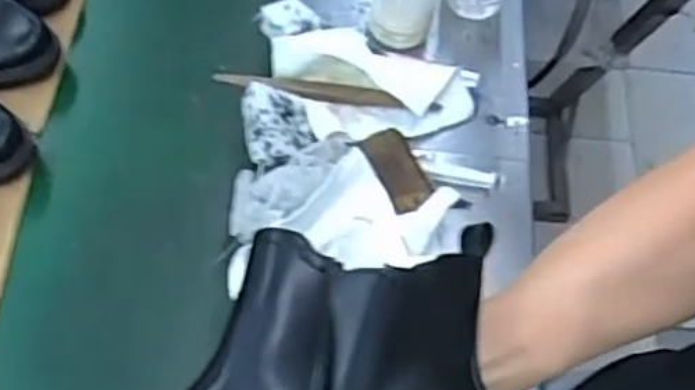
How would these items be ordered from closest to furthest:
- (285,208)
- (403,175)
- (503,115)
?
1. (285,208)
2. (403,175)
3. (503,115)

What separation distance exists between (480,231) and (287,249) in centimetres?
9.8

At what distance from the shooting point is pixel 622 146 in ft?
5.74

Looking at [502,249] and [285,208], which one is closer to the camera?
[285,208]

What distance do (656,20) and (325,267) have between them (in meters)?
0.99

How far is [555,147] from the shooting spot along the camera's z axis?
1.73m

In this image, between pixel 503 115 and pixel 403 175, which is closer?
pixel 403 175

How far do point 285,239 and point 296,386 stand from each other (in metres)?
0.07

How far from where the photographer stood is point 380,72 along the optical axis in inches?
27.76

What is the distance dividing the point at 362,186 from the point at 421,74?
0.510 ft

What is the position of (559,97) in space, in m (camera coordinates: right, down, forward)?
(0.434, -0.199, 1.729)

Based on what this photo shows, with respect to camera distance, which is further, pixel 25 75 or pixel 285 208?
pixel 25 75

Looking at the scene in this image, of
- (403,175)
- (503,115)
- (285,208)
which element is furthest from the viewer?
(503,115)

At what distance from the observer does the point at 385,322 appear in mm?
366

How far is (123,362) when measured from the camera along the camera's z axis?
24.58 inches

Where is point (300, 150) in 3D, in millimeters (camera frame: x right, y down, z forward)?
(-39, -36, 656)

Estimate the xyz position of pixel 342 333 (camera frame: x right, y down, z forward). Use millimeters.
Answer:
(-3, 64, 365)

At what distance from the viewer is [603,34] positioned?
4.408ft

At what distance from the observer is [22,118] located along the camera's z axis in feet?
2.41

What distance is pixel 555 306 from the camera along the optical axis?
0.42 m

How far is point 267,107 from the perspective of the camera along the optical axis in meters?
0.66

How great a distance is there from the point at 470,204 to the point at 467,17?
0.22 metres

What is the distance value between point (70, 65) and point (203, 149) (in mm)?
176
